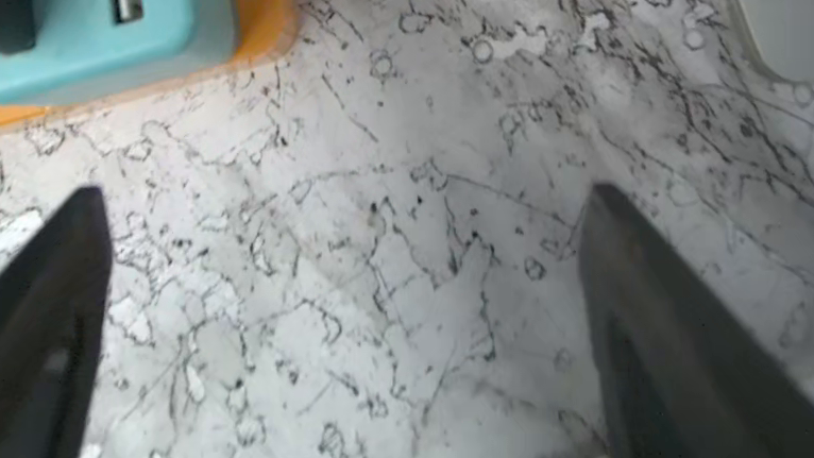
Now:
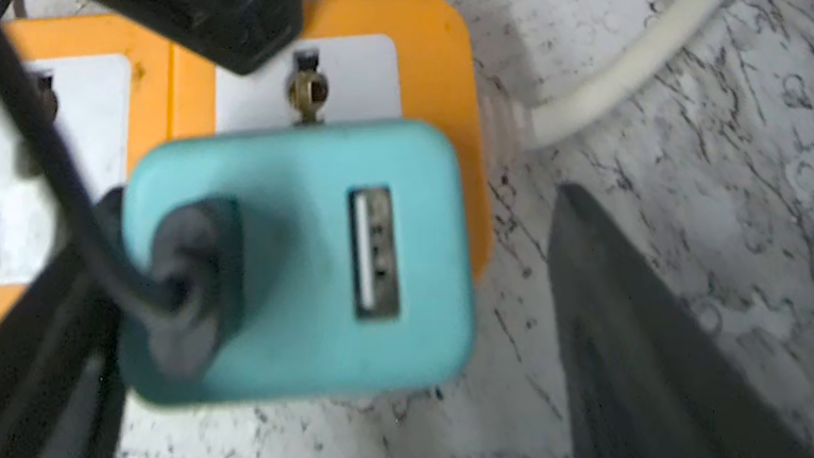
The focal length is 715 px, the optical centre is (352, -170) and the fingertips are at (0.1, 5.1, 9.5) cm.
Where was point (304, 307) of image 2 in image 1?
[77, 22]
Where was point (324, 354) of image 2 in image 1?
[94, 48]
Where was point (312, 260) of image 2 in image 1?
out of view
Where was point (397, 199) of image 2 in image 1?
out of view
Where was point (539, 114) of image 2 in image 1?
out of view
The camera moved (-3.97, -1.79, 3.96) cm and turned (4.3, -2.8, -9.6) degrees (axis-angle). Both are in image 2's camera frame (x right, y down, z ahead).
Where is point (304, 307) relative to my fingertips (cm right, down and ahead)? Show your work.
Same point in image 1: (77, 22)
Lens distortion: small
Corrected for the turn = (77, 22) rotated by (-4.3, 2.8, 9.6) degrees = (79, 30)
Disparity in y = 30 - 307 = -277 px
Pixels from centre = 30 - (-170) = 200 px
Depth = (focal length · move down - pixels from centre · move ahead) / disparity = (715 · (-1.79) - 200 · 3.96) / (-277) = (-1279.85 - 792) / (-277) = -2071.85 / (-277) = 7.5 cm
Right of the camera ≈ -0.5 cm
Down from the camera ≈ 4.7 cm
From the fingertips = (right, down, depth) - fingertips = (-0.5, 4.7, 7.5) - (0.1, 5.1, 9.5) = (-0.6, -0.4, -2.0) cm
Between the fingers? maybe
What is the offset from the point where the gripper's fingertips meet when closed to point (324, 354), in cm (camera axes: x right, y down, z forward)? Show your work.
Same point in image 1: (94, 48)
Lens distortion: small
Corrected for the turn = (94, 48) rotated by (-4.3, 2.8, 9.6) degrees = (90, 59)
Disparity in y = 59 - 354 = -295 px
Pixels from centre = 59 - (-170) = 229 px
Depth = (focal length · move down - pixels from centre · move ahead) / disparity = (715 · (-1.79) - 229 · 3.96) / (-295) = (-1279.85 - 906.84) / (-295) = -2186.69 / (-295) = 7.4 cm
Right of the camera ≈ -0.3 cm
Down from the camera ≈ 5.1 cm
From the fingertips = (right, down, depth) - fingertips = (-0.3, 5.1, 7.4) - (0.1, 5.1, 9.5) = (-0.4, 0.0, -2.1) cm
Between the fingers? yes
